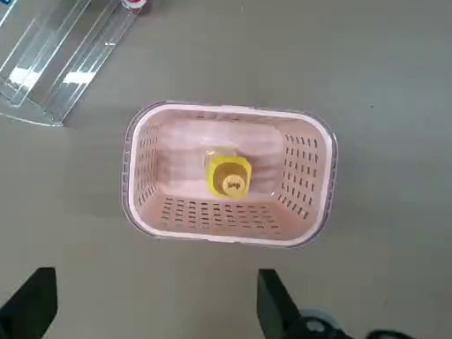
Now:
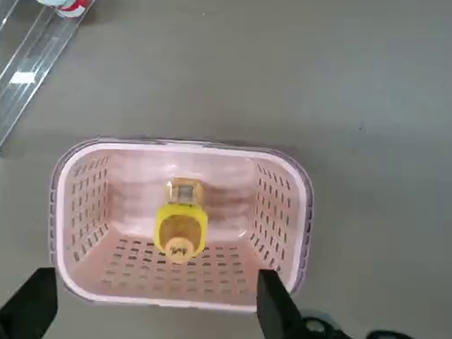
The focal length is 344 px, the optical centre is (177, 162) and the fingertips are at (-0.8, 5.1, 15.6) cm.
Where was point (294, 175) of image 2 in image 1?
[321, 130]
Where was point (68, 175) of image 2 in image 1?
[140, 130]
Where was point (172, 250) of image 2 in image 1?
[228, 184]
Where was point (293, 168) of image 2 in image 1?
[320, 124]
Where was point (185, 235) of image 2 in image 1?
[238, 174]
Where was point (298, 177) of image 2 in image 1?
[325, 131]
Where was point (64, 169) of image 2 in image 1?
[137, 124]
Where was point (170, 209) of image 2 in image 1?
[221, 159]
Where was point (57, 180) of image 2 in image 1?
[132, 133]
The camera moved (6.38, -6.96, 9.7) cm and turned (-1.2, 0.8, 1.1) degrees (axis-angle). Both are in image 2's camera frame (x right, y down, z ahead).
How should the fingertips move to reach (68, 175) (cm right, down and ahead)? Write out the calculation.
Match in image 1: (140, 130)
Lens distortion: small
With the camera's turn undone = (140, 130) rotated by (1.2, -0.8, -1.1) degrees = (134, 123)
Parallax in x = 134 - 68 = 66 px
Pixels from centre = 134 - 177 = -43 px
Depth = (focal length * move right - pixels from centre * move ahead) / parallax = (344 * 6.38 - (-43) * 9.7) / 66 = (2194.72 - (-417.1)) / 66 = 2611.82 / 66 = 39.6 cm
Right of the camera = (x - centre x) * depth / focal length = (68 - 177) * 39.6 / 344 = -12.5 cm
Down from the camera = (y - centre y) * depth / focal length = (175 - 162) * 39.6 / 344 = 1.5 cm
Offset = (right, down, depth) - fingertips = (-12.5, 1.5, 39.6) - (-0.8, 5.1, 15.6) = (-11.7, -3.6, 24.0) cm
Would closing now pinch that exact spot? no
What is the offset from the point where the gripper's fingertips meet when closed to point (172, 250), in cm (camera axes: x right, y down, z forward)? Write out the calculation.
Match in image 1: (228, 184)
Lens distortion: small
With the camera's turn undone = (228, 184) rotated by (1.2, -0.8, -1.1) degrees = (223, 176)
Parallax in y = 176 - 250 = -74 px
Pixels from centre = 176 - 162 = 14 px
Depth = (focal length * move down - pixels from centre * move ahead) / parallax = (344 * (-6.96) - 14 * 9.7) / (-74) = (-2394.24 - 135.8) / (-74) = -2530.04 / (-74) = 34.2 cm
Right of the camera = (x - centre x) * depth / focal length = (172 - 177) * 34.2 / 344 = -0.5 cm
Down from the camera = (y - centre y) * depth / focal length = (250 - 162) * 34.2 / 344 = 8.7 cm
Offset = (right, down, depth) - fingertips = (-0.5, 8.7, 34.2) - (-0.8, 5.1, 15.6) = (0.3, 3.6, 18.6) cm
Would closing now pinch that exact spot? no
